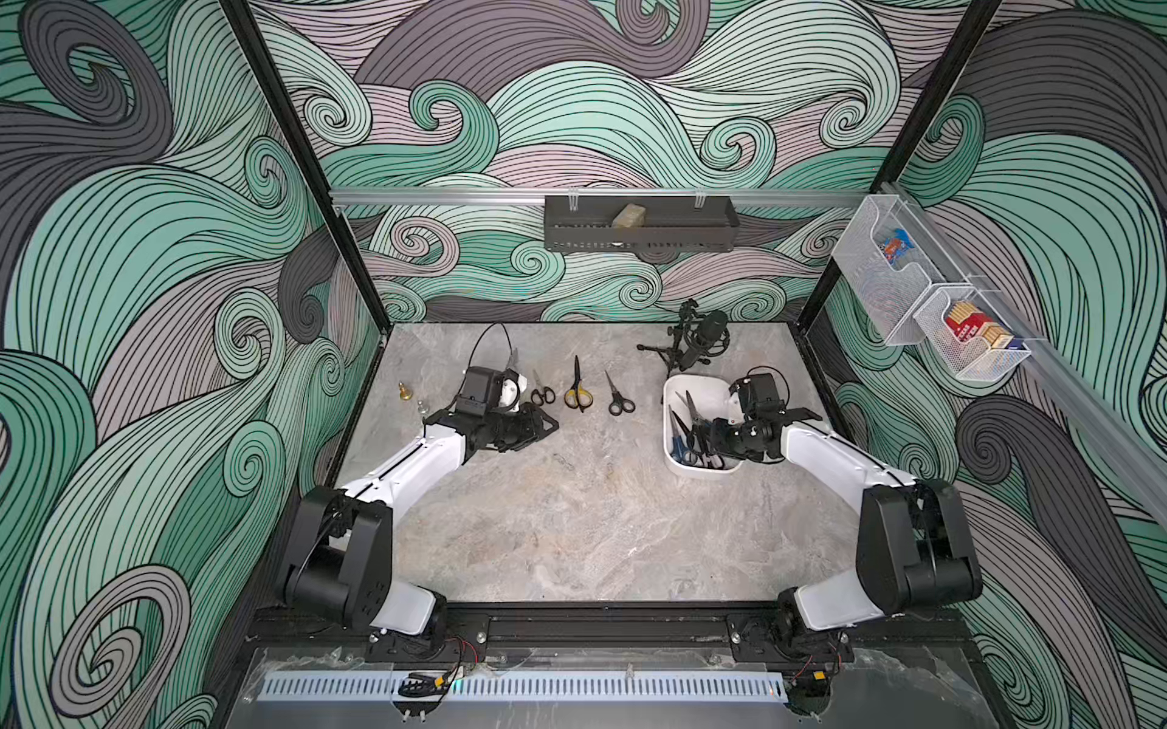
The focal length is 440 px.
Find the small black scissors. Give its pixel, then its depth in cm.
(540, 394), 108.7 cm
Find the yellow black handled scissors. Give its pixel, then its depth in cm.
(577, 395), 107.0 cm
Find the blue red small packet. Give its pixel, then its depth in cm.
(893, 248), 85.9 cm
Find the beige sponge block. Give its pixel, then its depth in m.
(631, 215), 0.936 m
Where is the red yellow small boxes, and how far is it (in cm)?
(967, 321), 67.5 cm
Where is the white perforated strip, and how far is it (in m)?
(626, 685), 0.711 m
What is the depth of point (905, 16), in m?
0.73
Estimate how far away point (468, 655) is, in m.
0.72
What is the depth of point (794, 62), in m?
0.80
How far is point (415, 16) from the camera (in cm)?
74.9
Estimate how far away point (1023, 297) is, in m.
0.67
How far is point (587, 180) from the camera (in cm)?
96.5
